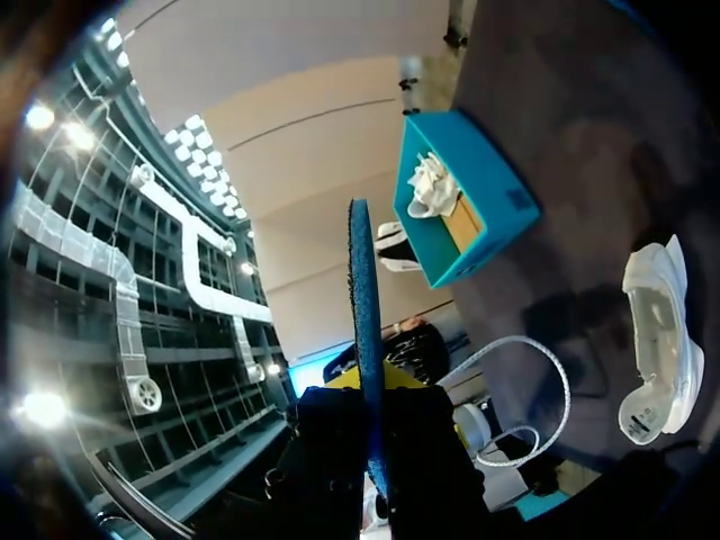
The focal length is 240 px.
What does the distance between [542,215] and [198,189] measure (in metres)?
7.266

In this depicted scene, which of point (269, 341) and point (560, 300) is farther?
point (269, 341)

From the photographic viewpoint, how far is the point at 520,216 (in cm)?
33.7

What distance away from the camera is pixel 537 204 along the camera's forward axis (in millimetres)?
346

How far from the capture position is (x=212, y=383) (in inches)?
189.87

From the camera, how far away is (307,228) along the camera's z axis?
2141 mm

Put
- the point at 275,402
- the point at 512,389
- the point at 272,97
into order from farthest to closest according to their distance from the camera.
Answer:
the point at 275,402
the point at 272,97
the point at 512,389

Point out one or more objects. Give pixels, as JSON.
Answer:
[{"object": "shoe", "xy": [657, 348]}, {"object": "insole", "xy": [363, 326]}, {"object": "teal box", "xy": [461, 203]}]

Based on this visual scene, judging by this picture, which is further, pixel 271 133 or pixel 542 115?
pixel 271 133

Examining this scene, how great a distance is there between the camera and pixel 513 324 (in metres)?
0.543

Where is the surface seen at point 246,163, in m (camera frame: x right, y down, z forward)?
(-1.149, -1.006, 1.710)

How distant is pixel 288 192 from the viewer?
211.5 cm

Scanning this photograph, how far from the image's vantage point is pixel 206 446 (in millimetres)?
3639

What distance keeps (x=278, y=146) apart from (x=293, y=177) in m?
0.351

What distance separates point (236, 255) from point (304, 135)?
19.796 feet

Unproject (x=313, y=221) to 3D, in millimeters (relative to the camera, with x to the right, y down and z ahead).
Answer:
(-597, -530, 2162)

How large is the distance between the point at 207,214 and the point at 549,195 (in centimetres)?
765.1

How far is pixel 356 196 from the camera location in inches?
88.51
